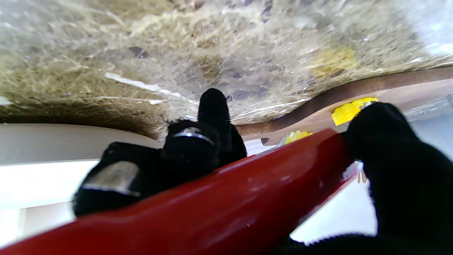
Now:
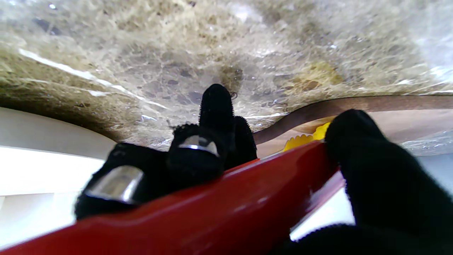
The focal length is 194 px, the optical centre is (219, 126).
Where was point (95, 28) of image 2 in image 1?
[178, 48]
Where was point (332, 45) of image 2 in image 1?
[365, 38]
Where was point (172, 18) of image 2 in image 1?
[244, 34]
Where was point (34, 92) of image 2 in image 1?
[101, 107]
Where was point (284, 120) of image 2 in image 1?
[307, 104]
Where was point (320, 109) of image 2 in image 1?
[342, 92]
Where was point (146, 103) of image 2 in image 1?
[194, 105]
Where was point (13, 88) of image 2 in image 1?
[84, 106]
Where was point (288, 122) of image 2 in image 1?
[311, 106]
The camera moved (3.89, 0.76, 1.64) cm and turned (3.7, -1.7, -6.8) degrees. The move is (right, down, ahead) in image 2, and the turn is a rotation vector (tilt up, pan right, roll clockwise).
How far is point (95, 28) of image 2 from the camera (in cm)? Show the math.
Same point in image 1: (178, 48)
Lens distortion: small
With the camera's turn undone = (178, 48) rotated by (-3.7, 1.7, 6.8) degrees = (193, 59)
Shift in x = 193 − 95 = 98 px
Pixels from centre = 193 − 219 = -26 px
Depth = (focal length × move right − pixels from centre × move ahead) / shift = (194 × 3.89 − (-26) × 1.64) / 98 = (754.66 − (-42.64)) / 98 = 797.3 / 98 = 8.1 cm
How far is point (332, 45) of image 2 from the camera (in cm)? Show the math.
Same point in image 1: (365, 38)
Lens distortion: small
With the camera's turn undone = (365, 38) rotated by (-3.7, 1.7, 6.8) degrees = (379, 69)
Shift in x = 379 − 332 = 47 px
Pixels from centre = 379 − 219 = 160 px
Depth = (focal length × move right − pixels from centre × move ahead) / shift = (194 × 3.89 − 160 × 1.64) / 47 = (754.66 − 262.4) / 47 = 492.26 / 47 = 10.5 cm
